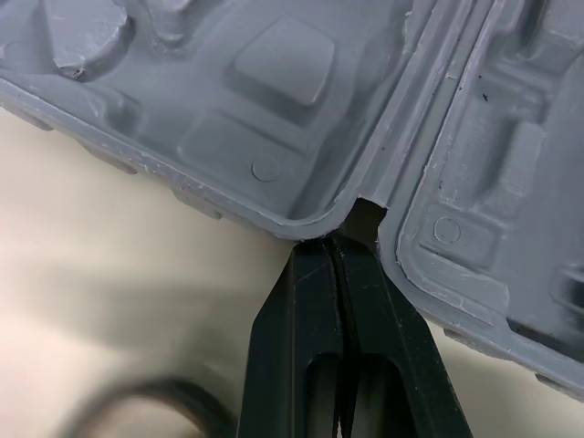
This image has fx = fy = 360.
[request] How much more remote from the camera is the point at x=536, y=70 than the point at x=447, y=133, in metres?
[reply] ~0.03 m
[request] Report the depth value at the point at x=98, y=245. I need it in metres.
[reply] ~0.10 m
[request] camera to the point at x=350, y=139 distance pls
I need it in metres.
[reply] ~0.10 m
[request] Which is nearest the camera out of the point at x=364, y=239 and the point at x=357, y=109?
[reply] the point at x=364, y=239
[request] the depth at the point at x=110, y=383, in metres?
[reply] ~0.09 m
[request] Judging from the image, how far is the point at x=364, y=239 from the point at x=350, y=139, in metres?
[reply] ~0.03 m
